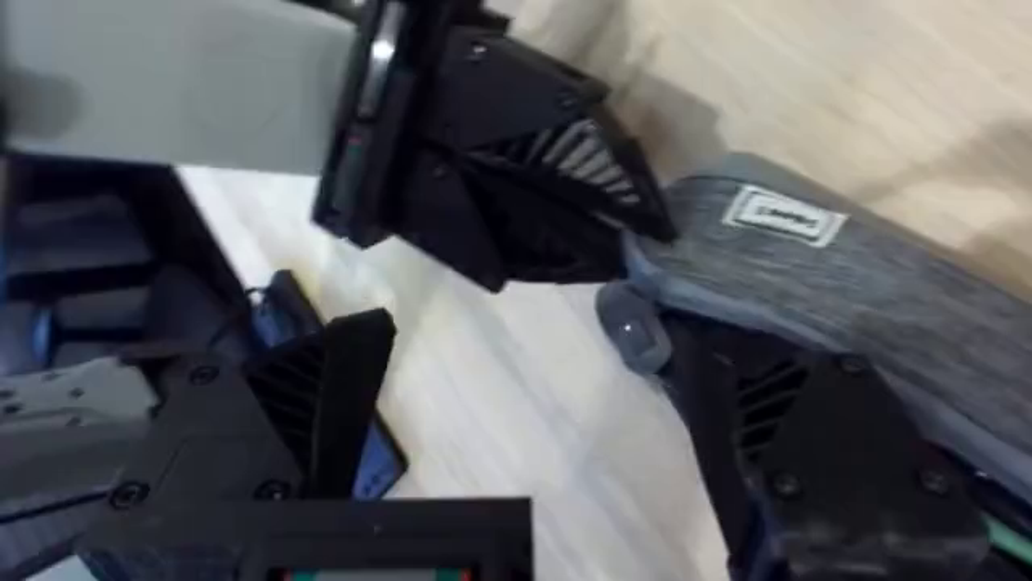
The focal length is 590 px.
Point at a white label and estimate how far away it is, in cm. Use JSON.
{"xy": [765, 210], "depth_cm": 21.8}
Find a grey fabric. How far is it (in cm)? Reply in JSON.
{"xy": [865, 296], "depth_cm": 18.1}
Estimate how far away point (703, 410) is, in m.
0.145
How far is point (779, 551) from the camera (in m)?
0.097
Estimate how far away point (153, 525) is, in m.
0.100
